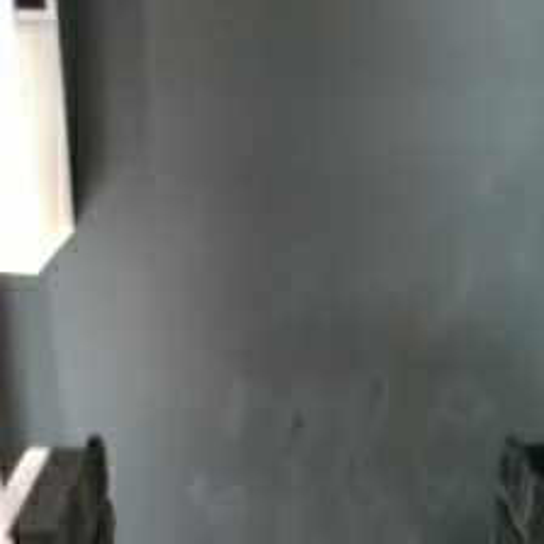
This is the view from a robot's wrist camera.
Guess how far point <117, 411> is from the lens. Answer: 184 millimetres
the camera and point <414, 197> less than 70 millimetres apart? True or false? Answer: false
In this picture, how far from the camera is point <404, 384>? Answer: 184 millimetres
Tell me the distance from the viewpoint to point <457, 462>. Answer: 192 millimetres
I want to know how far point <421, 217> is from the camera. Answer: 169 millimetres
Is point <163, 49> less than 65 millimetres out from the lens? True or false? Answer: false
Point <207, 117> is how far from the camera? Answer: 159 millimetres
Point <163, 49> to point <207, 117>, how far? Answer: 22 millimetres
